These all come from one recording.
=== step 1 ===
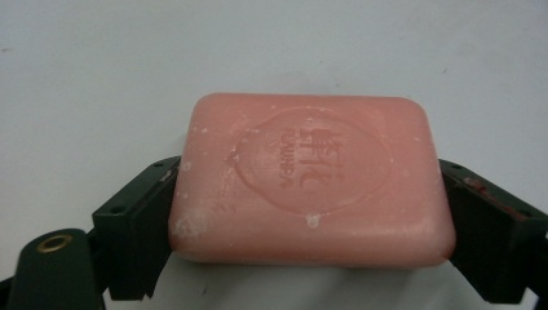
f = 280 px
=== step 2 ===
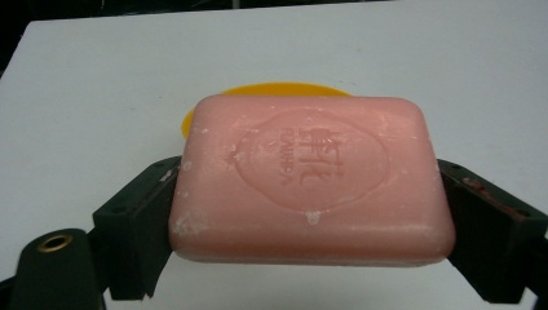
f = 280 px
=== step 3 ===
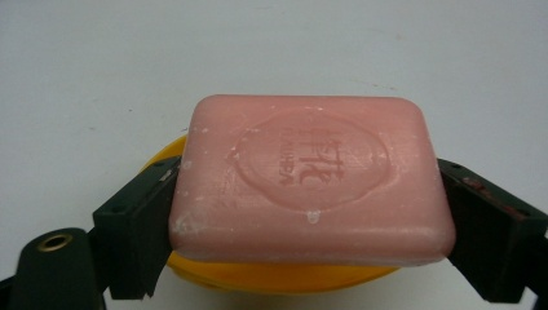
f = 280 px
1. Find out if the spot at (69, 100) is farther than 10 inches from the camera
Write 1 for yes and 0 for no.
0
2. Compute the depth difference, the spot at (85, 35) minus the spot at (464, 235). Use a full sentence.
The spot at (85, 35) sits deeper in the scene than the spot at (464, 235), by 6.6 inches.
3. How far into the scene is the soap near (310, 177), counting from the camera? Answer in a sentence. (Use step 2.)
The distance from the camera to the soap near (310, 177) comes out to 3.0 inches.
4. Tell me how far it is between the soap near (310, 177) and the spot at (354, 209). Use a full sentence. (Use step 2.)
The direct distance between the soap near (310, 177) and the spot at (354, 209) works out to 0.5 inches.
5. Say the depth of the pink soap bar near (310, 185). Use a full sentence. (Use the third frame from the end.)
From the lens, the pink soap bar near (310, 185) is about 2.9 inches away.
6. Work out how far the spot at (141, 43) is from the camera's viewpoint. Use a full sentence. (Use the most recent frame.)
By my estimate, the spot at (141, 43) is 9.4 inches from the camera.
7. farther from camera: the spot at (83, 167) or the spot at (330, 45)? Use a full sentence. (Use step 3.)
Comparing how far the spot at (83, 167) and the spot at (330, 45) are from the camera, the farther is the spot at (330, 45).
